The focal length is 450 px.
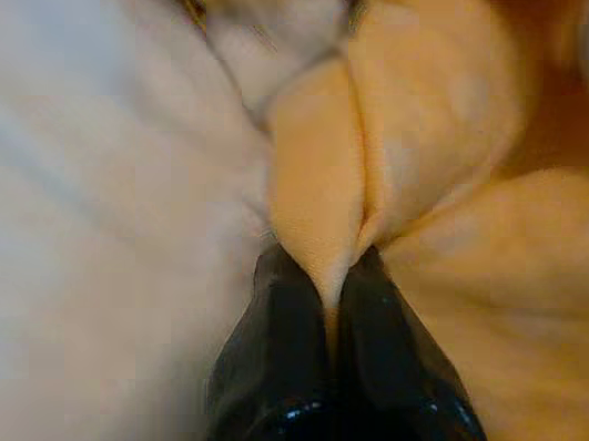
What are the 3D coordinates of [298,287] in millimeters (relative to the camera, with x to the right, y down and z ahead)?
(1, 11, 71)

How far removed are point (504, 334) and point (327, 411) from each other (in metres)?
0.05

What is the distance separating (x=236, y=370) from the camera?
6.4 centimetres

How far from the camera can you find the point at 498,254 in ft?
0.32

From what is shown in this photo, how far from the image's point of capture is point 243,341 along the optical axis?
66 mm

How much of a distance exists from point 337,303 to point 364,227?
0.61 inches

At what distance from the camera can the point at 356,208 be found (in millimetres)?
80

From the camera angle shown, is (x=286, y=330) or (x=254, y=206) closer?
(x=286, y=330)

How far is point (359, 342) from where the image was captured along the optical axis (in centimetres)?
6.6

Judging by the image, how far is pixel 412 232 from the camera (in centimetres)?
9.7

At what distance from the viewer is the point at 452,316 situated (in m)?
0.10

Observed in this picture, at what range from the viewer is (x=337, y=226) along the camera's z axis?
0.08 meters

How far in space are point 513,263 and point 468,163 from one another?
0.076 feet

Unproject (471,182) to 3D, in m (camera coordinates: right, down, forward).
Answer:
(0.039, -0.008, 0.100)

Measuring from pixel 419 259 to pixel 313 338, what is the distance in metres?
0.04

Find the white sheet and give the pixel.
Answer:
[56, 175]

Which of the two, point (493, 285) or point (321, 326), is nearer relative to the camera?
point (321, 326)
